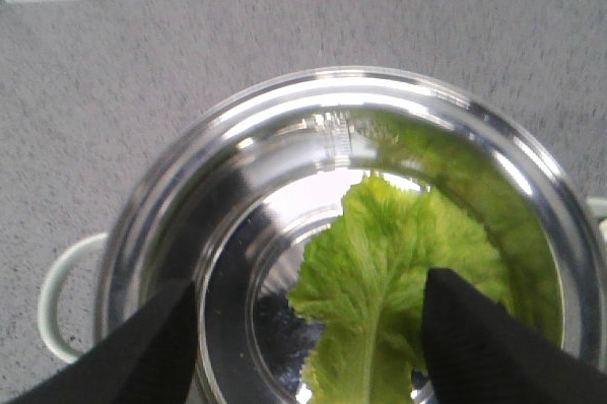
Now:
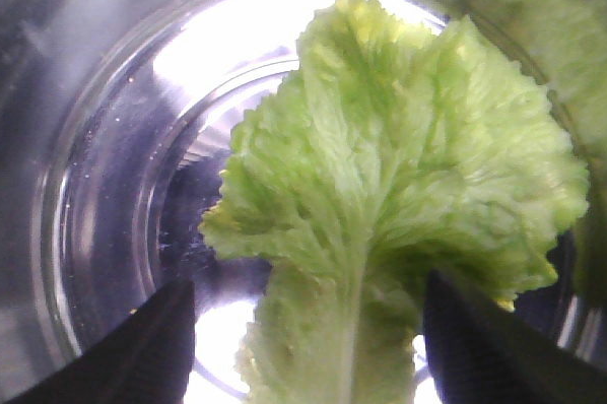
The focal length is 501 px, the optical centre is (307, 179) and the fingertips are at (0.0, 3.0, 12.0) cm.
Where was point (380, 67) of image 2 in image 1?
[388, 213]
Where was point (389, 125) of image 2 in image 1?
[393, 243]
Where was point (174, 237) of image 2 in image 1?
[268, 308]
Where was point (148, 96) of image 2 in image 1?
[258, 230]
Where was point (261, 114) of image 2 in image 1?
[321, 238]
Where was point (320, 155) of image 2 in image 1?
[353, 259]
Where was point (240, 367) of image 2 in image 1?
[306, 379]
